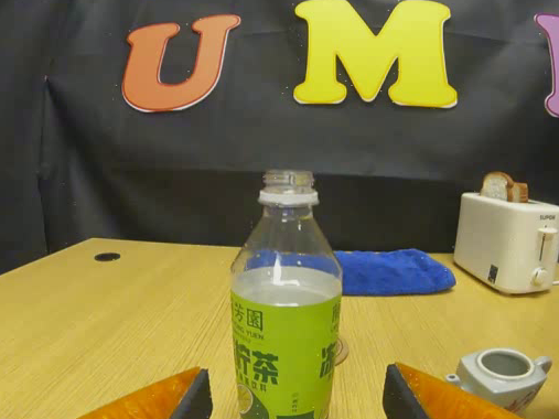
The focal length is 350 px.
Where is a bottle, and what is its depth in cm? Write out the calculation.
Pixel: (283, 299)
Opposite edges: (233, 316), (339, 316)
Span in pixels = 339 − 233 = 106 px
Physical span ≈ 5.1 cm
Depth = focal length × physical span / span in pixels = 350 × 5.1 / 106 = 16.8 cm
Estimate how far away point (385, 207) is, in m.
0.67
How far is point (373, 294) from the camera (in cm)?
47.2
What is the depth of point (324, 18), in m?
0.62
